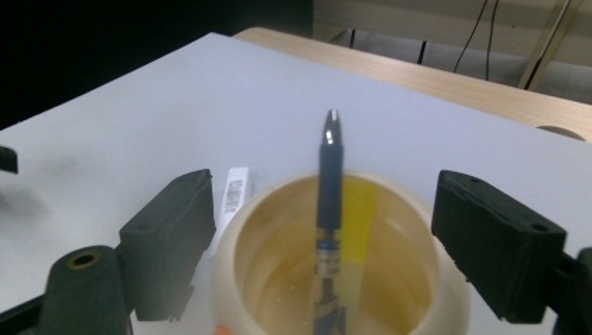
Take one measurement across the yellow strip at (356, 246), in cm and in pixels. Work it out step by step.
Actual span ~ 5.9 cm
Opposite edges: (354, 303), (360, 181)
Span in pixels = sqrt((360 - 354)**2 + (303 - 181)**2) = 122 px
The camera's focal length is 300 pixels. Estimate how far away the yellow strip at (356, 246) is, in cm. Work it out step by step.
Depth = focal length * actual span / span in pixels = 300 * 5.9 / 122 = 14.5 cm
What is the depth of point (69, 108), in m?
0.427
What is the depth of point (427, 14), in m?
1.310
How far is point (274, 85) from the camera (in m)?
0.404
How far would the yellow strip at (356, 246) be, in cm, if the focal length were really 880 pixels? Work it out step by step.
Depth = focal length * actual span / span in pixels = 880 * 5.9 / 122 = 42.6 cm
